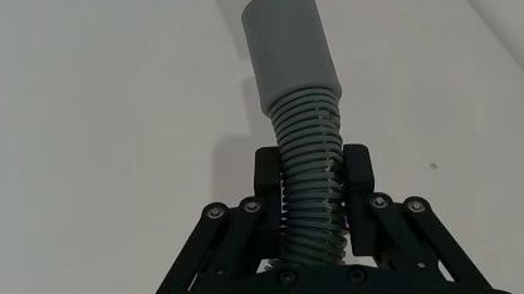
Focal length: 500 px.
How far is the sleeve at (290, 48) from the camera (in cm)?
16.9
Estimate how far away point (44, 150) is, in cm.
27.4
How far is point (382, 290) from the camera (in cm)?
11.0
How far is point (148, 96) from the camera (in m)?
0.302
